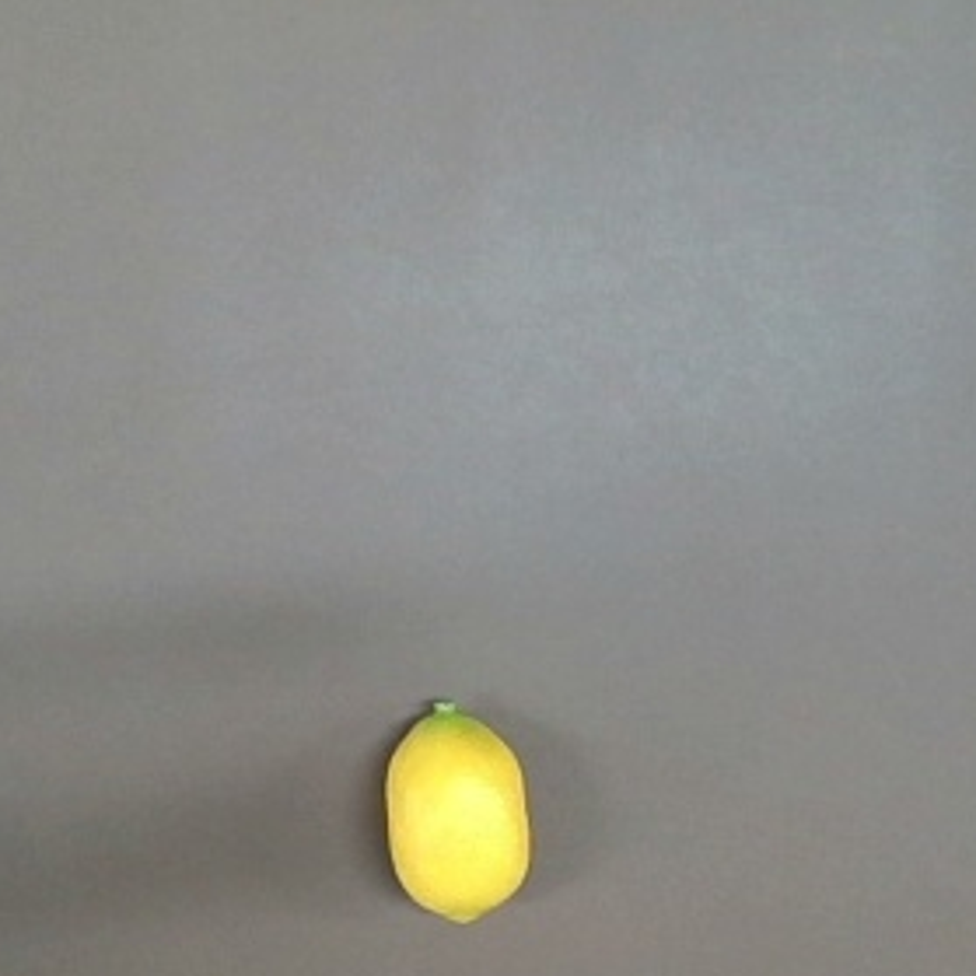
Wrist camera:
Q1. Can the hand, opened 0.03 metres, get around the lemon? Answer yes or no.
A1. No.

Q2. what length is the lemon
A2. The true length of the lemon, not its pixel size, is 0.091 metres.

Q3. From this vantage point, how far off is the lemon?
A3. The distance from the camera to the lemon is 0.553 metres.

